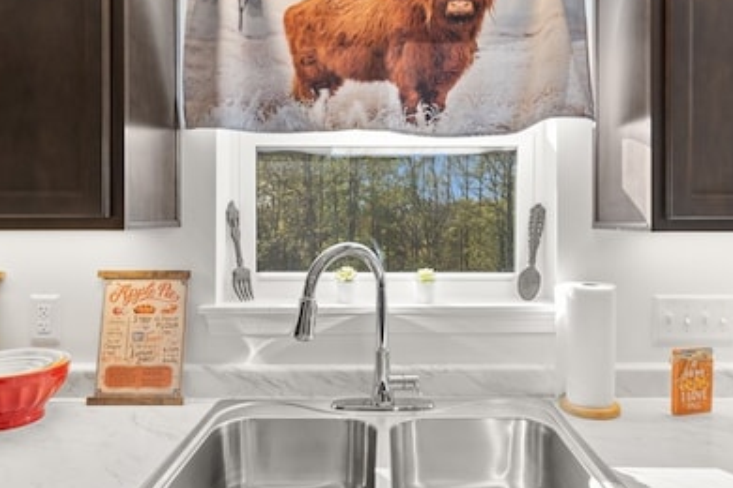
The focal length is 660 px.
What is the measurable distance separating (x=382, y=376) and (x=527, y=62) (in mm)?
822

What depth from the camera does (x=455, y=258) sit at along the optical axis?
1829mm

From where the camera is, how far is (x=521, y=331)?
5.59 feet

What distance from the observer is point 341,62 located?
5.22ft

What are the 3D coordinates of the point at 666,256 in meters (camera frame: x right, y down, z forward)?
(0.78, 0.03, 1.69)

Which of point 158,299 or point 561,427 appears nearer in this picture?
point 561,427

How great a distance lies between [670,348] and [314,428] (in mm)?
935

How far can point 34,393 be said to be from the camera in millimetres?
1471

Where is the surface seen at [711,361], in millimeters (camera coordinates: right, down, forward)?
(816, 277, 1546)

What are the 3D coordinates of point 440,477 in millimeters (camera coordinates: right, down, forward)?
(171, 531, 1522)

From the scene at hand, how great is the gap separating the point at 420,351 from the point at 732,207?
81cm

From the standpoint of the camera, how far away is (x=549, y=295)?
178 cm

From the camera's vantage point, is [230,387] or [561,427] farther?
[230,387]

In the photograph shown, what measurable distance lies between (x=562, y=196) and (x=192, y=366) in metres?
1.05

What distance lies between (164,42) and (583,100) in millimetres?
1008

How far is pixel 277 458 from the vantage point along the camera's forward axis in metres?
1.55

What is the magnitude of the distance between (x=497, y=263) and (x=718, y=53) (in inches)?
30.2

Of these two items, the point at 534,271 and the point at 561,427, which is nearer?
the point at 561,427

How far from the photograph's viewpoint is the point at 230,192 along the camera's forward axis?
180cm

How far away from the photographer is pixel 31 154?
1.36 metres

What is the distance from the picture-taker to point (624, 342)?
5.62ft
